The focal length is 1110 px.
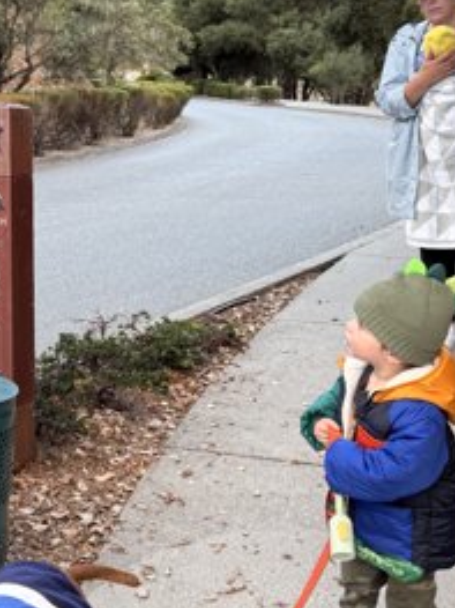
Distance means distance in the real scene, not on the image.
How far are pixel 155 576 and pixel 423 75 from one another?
2421mm

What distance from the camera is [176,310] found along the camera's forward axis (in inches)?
288

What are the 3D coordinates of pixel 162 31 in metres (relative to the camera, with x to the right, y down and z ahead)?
(-1.51, -6.42, 25.61)

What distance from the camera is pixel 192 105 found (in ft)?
140

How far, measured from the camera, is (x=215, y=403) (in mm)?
5235

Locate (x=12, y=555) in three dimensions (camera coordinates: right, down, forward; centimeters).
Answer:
(-70, 81, 360)

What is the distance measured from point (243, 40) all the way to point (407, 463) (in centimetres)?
5877

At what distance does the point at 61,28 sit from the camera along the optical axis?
2139 centimetres

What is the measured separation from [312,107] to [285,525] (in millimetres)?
40319

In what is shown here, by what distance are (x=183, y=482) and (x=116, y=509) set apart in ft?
1.12

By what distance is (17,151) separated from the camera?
3823 millimetres

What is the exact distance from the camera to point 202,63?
206 ft

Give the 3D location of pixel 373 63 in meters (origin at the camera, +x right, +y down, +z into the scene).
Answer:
(6.35, -10.57, 48.70)

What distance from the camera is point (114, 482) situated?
4.26 m

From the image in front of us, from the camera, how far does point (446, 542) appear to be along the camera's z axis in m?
2.76

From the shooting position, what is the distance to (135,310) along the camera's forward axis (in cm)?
747
